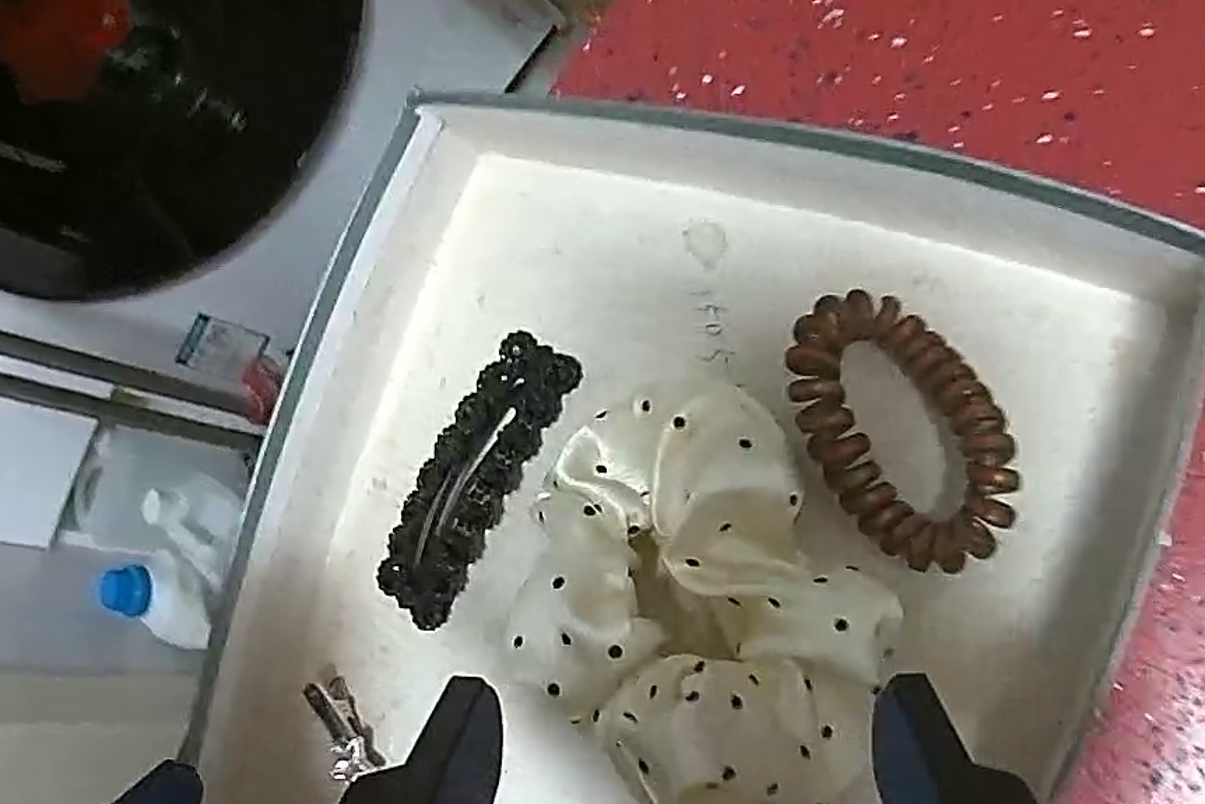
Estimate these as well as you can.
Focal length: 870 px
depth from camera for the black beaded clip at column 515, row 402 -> 0.220 m.
